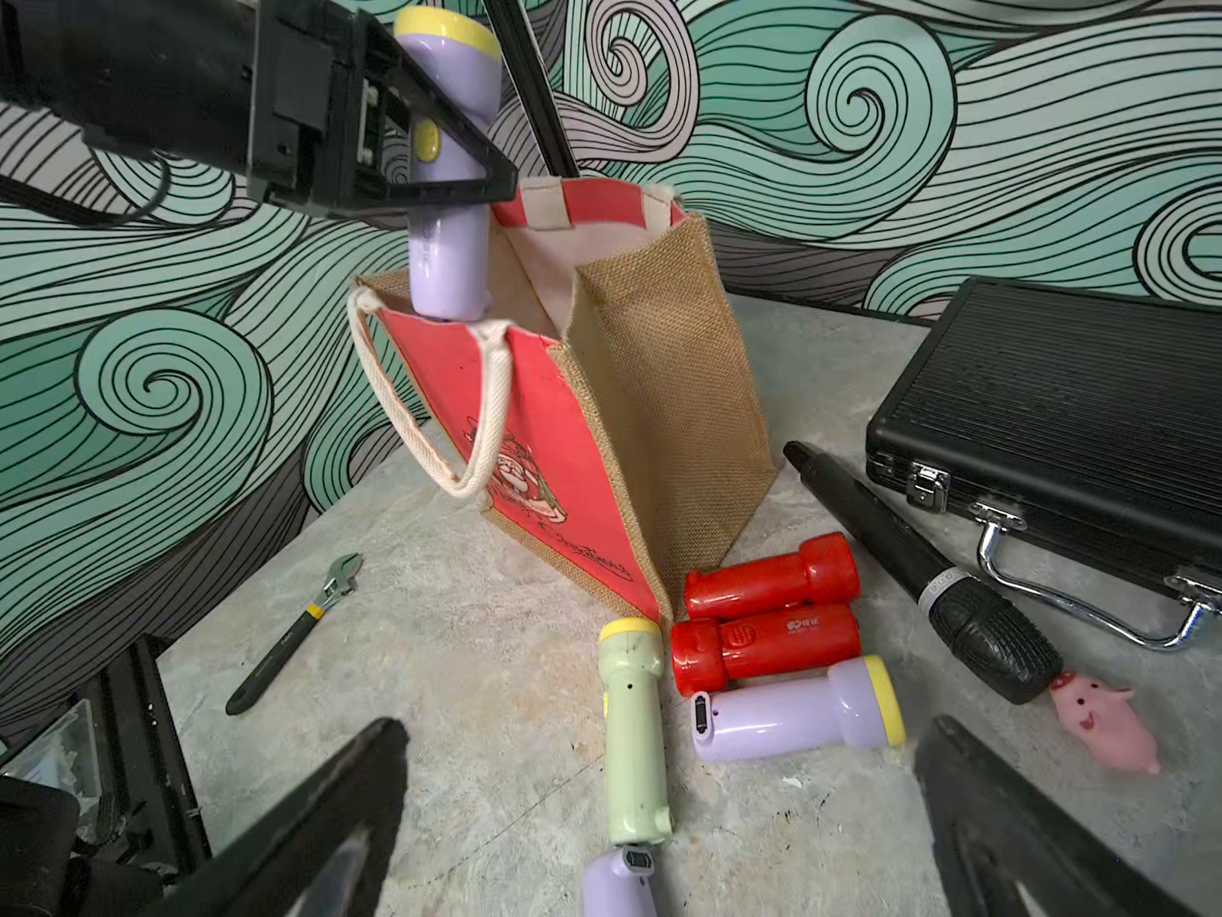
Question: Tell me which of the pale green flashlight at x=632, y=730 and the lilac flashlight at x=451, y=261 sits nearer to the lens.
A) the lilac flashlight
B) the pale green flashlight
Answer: A)

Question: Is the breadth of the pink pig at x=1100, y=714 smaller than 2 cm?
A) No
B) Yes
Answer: A)

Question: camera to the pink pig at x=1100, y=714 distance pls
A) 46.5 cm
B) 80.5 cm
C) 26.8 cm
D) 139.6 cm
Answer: C)

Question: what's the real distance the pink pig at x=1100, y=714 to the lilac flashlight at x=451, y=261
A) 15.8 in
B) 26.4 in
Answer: A)

